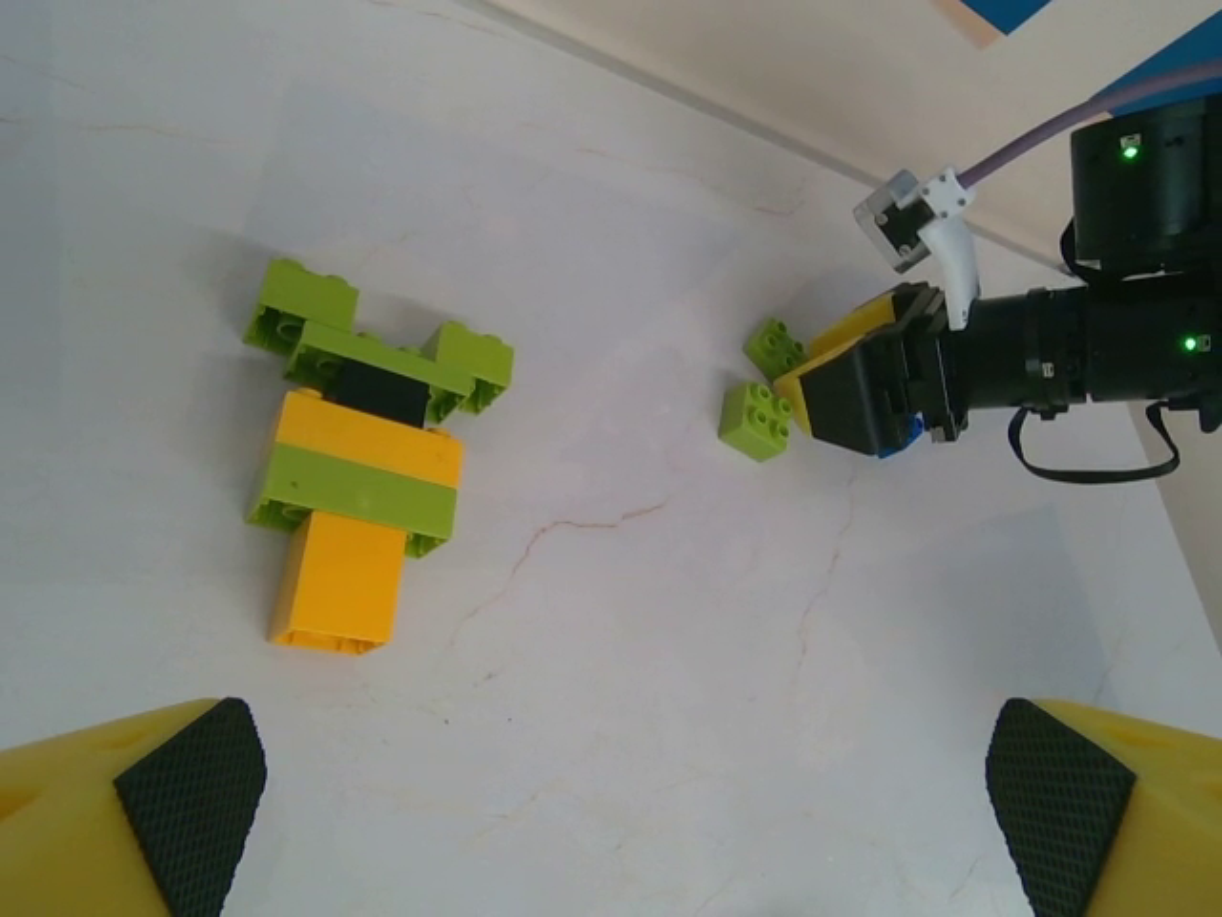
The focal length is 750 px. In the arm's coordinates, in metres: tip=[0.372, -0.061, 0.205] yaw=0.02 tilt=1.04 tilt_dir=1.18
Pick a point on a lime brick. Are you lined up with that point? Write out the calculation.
Lime brick: at (757, 415)
Spot straight below the gripper: (287, 792)
Error right in the image ≈ 0.196 m
Error up in the image ≈ 0.183 m
Image right, in the arm's axes = (cos(yaw), sin(yaw)) = (cos(0.02), sin(0.02)) = (1.000, 0.020)
Image up, in the arm's axes = (-sin(yaw), cos(yaw)) = (-0.020, 1.000)
Move = error right * image right + error up * image up = 0.196 * (1.000, 0.020) + 0.183 * (-0.020, 1.000) = (0.192, 0.187) m
Goal = tip + move = (0.372, -0.061) + (0.192, 0.187) = (0.564, 0.126) m
Length of the move = sqrt(0.192^2 + 0.187^2) = 0.268 m
Lined up (within 0.02 m)? 0.268 >= 0.02, so no
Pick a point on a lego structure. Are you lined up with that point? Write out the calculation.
Lego structure: at (363, 472)
Spot straight below the gripper: (287, 792)
Error right in the image ≈ -0.001 m
Error up in the image ≈ 0.096 m
Image right, in the arm's axes = (cos(yaw), sin(yaw)) = (cos(0.02), sin(0.02)) = (1.000, 0.020)
Image up, in the arm's axes = (-sin(yaw), cos(yaw)) = (-0.020, 1.000)
Move = error right * image right + error up * image up = -0.001 * (1.000, 0.020) + 0.096 * (-0.020, 1.000) = (-0.003, 0.096) m
Goal = tip + move = (0.372, -0.061) + (-0.003, 0.096) = (0.369, 0.035) m
Length of the move = sqrt((-0.003)^2 + 0.096^2) = 0.096 m
Lined up (within 0.02 m)? 0.096 >= 0.02, so no
